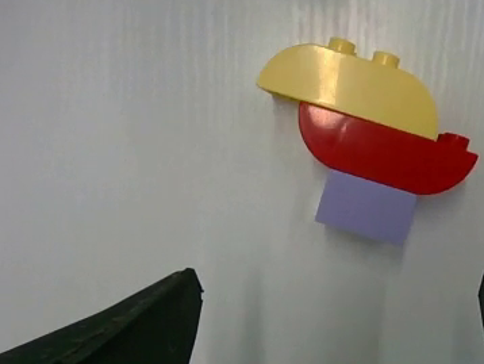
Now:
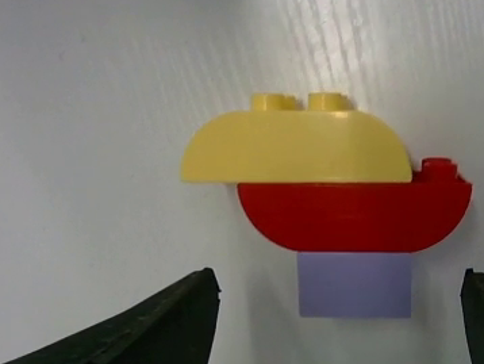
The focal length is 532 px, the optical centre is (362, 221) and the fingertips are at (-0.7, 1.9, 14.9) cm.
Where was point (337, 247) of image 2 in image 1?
[363, 173]
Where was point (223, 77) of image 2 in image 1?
[306, 21]
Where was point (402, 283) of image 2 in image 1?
[405, 216]
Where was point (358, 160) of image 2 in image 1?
[401, 112]
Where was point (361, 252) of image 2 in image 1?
[381, 183]
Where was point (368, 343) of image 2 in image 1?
[351, 271]
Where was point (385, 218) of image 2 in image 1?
[408, 162]
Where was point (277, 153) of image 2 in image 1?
[340, 87]
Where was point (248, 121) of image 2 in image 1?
[324, 55]
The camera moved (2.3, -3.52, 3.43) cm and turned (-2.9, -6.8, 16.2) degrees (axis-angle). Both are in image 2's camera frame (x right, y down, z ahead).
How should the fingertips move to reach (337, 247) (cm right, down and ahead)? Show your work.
Same point in image 1: (363, 173)
Lens distortion: small
Without the rotation = (363, 173) rotated by (2.9, 6.8, -16.2) degrees = (408, 138)
Parallax in y = 138 − 247 = -109 px
Pixels from centre = 138 − 221 = -83 px
Depth = (focal length × move down − pixels from centre × move ahead) / parallax = (532 × (-3.52) − (-83) × 3.43) / (-109) = (-1872.64 − (-284.69)) / (-109) = -1587.95 / (-109) = 14.6 cm
Right of the camera = (x − centre x) × depth / focal length = (337 − 362) × 14.6 / 532 = -0.7 cm
Down from the camera = (y − centre y) × depth / focal length = (247 − 221) × 14.6 / 532 = 0.7 cm
Offset = (right, down, depth) − fingertips = (-0.7, 0.7, 14.6) − (-0.7, 1.9, 14.9) = (0.0, -1.2, -0.3) cm
Between the fingers? maybe
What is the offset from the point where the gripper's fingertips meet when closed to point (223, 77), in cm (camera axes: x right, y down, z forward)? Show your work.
Same point in image 1: (306, 21)
Lens distortion: small
Without the rotation = (306, 21) rotated by (2.9, 6.8, -16.2) degrees = (310, 8)
Parallax in x = 310 − 223 = 87 px
Pixels from centre = 310 − 362 = -52 px
Depth = (focal length × move right − pixels from centre × move ahead) / parallax = (532 × 2.3 − (-52) × 3.43) / 87 = (1223.6 − (-178.36)) / 87 = 1401.96 / 87 = 16.1 cm
Right of the camera = (x − centre x) × depth / focal length = (223 − 362) × 16.1 / 532 = -4.2 cm
Down from the camera = (y − centre y) × depth / focal length = (77 − 221) × 16.1 / 532 = -4.4 cm
Offset = (right, down, depth) − fingertips = (-4.2, -4.4, 16.1) − (-0.7, 1.9, 14.9) = (-3.5, -6.3, 1.2) cm
Between the fingers? no
